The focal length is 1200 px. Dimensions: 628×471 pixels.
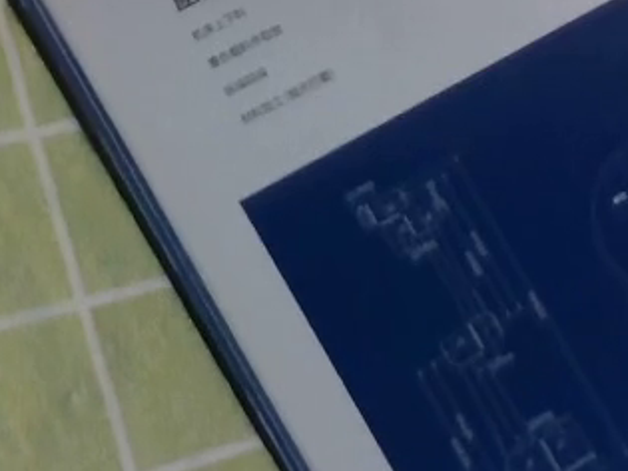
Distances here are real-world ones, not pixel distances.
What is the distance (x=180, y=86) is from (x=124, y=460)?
96mm

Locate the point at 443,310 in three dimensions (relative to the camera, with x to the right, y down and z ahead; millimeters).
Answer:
(33, 19, 313)

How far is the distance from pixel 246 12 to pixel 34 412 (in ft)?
0.394

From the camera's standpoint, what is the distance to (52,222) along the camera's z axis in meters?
0.284

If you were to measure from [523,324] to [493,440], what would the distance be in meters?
0.033

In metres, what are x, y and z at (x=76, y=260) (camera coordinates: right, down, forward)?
(-0.056, 0.006, 0.283)

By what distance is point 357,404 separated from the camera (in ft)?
0.974

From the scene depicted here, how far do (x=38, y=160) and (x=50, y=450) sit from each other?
0.070 meters

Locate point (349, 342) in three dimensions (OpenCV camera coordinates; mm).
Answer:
(9, 27, 301)

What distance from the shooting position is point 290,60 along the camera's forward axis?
32.0 cm

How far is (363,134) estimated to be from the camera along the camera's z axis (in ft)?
1.049

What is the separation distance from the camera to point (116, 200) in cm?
29.2

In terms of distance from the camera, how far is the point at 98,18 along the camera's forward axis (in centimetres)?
30.3

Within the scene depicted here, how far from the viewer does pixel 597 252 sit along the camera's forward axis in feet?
1.101

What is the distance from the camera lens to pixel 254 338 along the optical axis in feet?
0.959

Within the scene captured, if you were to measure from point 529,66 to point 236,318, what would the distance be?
115mm

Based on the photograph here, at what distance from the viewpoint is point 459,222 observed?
12.65 inches

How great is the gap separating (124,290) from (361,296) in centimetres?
6.1
